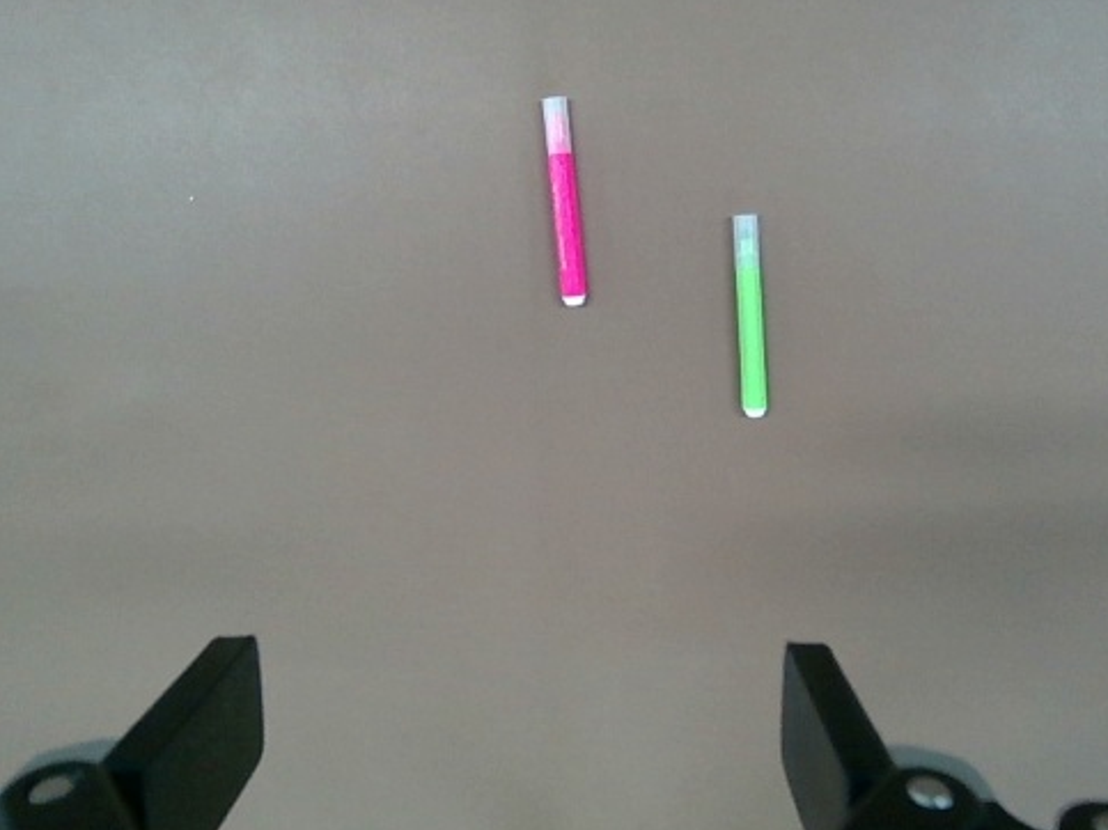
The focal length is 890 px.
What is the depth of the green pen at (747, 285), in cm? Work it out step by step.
Real size ~ 13.3 cm
Opposite edges: (744, 214), (755, 415)
Size in the image = sqrt((755 - 744)**2 + (415 - 214)**2) = 201 px
Depth = focal length * real size / size in the image = 890 * 13.3 / 201 = 58.9 cm
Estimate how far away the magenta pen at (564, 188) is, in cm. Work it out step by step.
Real size ~ 13.5 cm
Opposite edges: (556, 97), (575, 307)
Size in the image = sqrt((575 - 556)**2 + (307 - 97)**2) = 211 px
Depth = focal length * real size / size in the image = 890 * 13.5 / 211 = 56.9 cm
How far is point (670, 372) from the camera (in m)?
0.592
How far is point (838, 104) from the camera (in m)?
0.563
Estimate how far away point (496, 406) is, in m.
0.599
